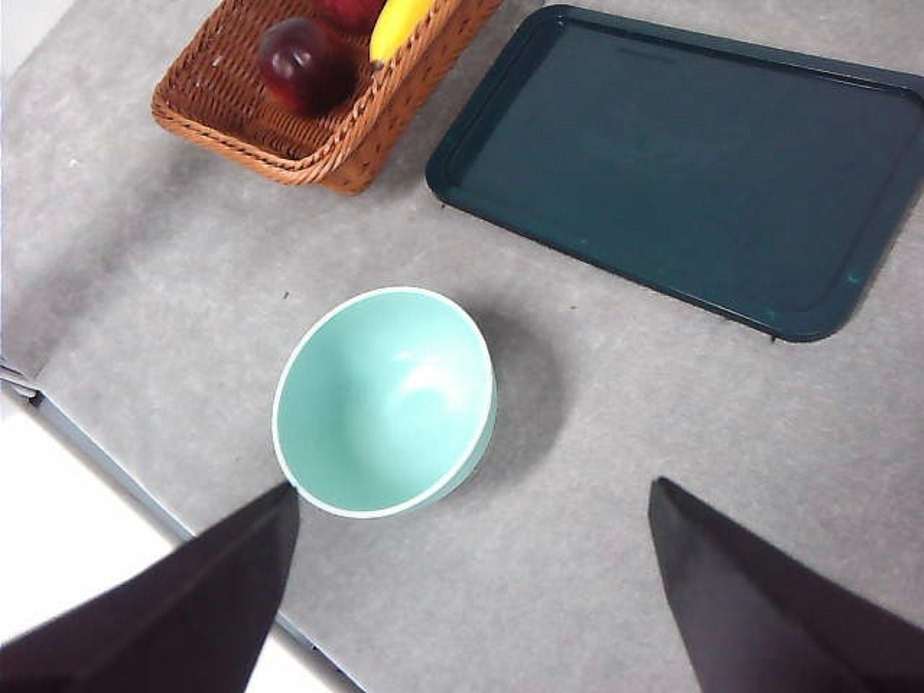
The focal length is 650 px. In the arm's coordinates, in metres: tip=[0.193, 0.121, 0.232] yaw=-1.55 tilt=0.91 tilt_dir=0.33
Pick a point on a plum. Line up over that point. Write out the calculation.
Plum: pixel (305, 65)
Where the gripper would land: (637, 610)
Offset right in the picture ≈ -0.173 m
Offset up in the picture ≈ 0.339 m
Picture right, in the arm's axes = (cos(yaw), sin(yaw)) = (cos(-1.55), sin(-1.55)) = (0.021, -1.000)
Picture up, in the arm's axes = (-sin(yaw), cos(yaw)) = (1.000, 0.021)
Move = offset right × picture right + offset up × picture up = -0.173 × (0.021, -1.000) + 0.339 × (1.000, 0.021) = (0.335, 0.180) m
New position = tip + move = (0.193, 0.121) + (0.335, 0.180) = (0.528, 0.301) m
Distance to move = √(0.335² + 0.180²) = 0.380 m
Lined up before the move (within 0.02 m)? 0.380 ≥ 0.02, so no
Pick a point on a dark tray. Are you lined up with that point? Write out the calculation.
Dark tray: pixel (679, 160)
Where the gripper would land: (637, 610)
Offset right in the picture ≈ 0.052 m
Offset up in the picture ≈ 0.237 m
Picture right, in the arm's axes = (cos(yaw), sin(yaw)) = (cos(-1.55), sin(-1.55)) = (0.021, -1.000)
Picture up, in the arm's axes = (-sin(yaw), cos(yaw)) = (1.000, 0.021)
Move = offset right × picture right + offset up × picture up = 0.052 × (0.021, -1.000) + 0.237 × (1.000, 0.021) = (0.238, -0.047) m
New position = tip + move = (0.193, 0.121) + (0.238, -0.047) = (0.431, 0.074) m
Distance to move = √(0.238² + (-0.047)²) = 0.243 m
Lined up (within 0.02 m)? 0.243 ≥ 0.02, so no
